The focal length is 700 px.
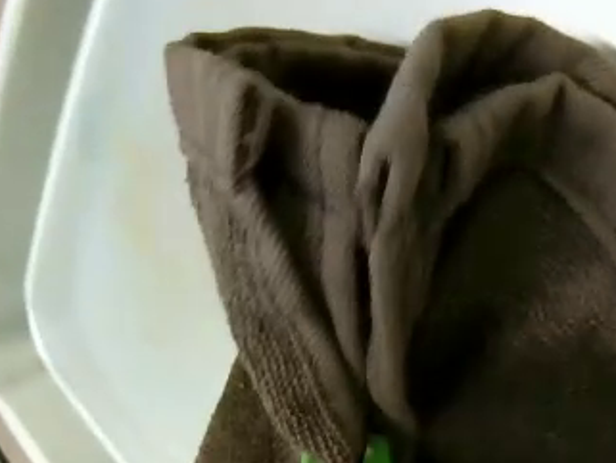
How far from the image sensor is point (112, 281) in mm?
246

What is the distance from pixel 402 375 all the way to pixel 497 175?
3.9 cm

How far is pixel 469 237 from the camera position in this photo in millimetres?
124

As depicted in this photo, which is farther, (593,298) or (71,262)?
(71,262)

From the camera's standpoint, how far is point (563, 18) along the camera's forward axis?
0.13 meters

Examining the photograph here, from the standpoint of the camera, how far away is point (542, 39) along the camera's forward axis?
0.12 metres

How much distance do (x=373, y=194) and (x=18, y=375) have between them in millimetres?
227

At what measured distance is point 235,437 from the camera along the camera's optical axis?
0.15 meters

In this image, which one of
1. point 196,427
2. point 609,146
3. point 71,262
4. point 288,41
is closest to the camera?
point 609,146

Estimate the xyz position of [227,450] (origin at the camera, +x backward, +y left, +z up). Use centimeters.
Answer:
(-15.6, 1.9, -5.0)

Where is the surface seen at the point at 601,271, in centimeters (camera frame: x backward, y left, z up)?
(-11.5, -5.1, -0.7)

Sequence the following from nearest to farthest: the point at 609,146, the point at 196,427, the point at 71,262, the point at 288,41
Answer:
the point at 609,146 → the point at 288,41 → the point at 196,427 → the point at 71,262

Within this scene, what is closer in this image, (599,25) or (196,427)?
(599,25)

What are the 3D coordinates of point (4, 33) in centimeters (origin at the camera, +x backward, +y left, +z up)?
(-21.6, 10.2, 6.8)

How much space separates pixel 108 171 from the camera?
23.4 cm

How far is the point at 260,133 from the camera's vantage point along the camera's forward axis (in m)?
0.12

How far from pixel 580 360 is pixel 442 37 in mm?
62

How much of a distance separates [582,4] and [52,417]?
0.25 metres

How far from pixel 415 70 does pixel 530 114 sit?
0.83 inches

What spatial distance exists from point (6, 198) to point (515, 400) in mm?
208

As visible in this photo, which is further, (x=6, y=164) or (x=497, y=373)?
(x=6, y=164)

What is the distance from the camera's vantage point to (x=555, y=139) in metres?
0.12

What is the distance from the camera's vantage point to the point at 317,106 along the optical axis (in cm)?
12.3
